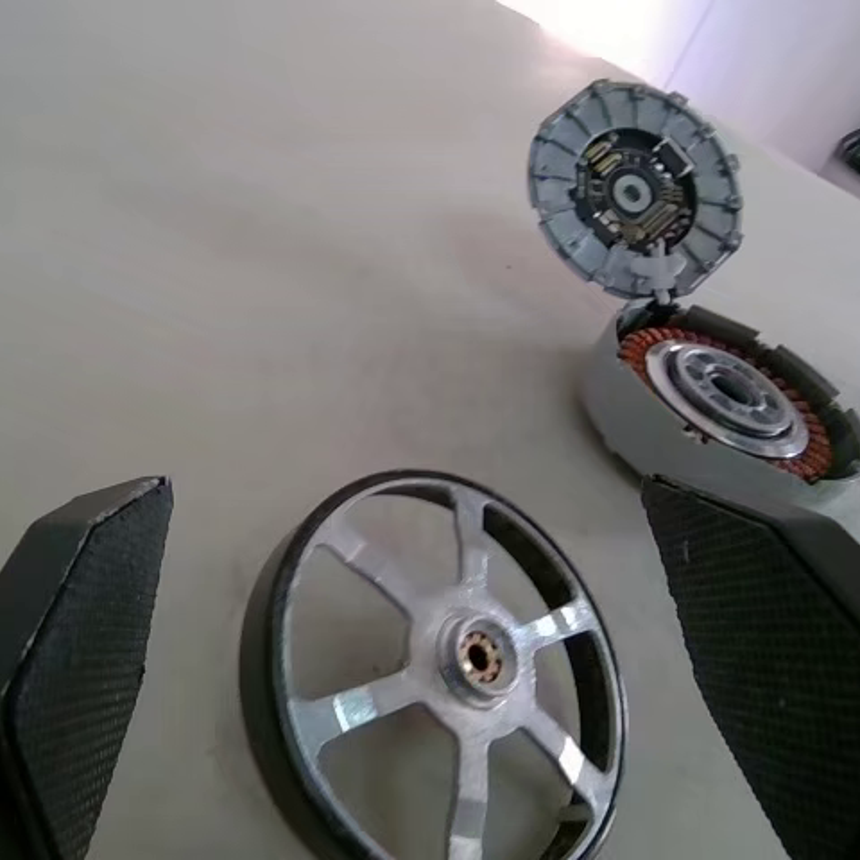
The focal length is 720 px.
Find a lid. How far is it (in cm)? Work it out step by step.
Position in the image: (635, 189)
Edge pixels: (560, 109), (712, 271)
Size in pixels = sqrt((712 - 560)^2 + (271 - 109)^2) = 222 px
Actual size ≈ 7.8 cm
Depth = focal length * actual size / size in pixels = 720 * 7.8 / 222 = 25.3 cm
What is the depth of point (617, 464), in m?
0.221
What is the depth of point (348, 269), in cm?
25.4
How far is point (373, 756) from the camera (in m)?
0.138
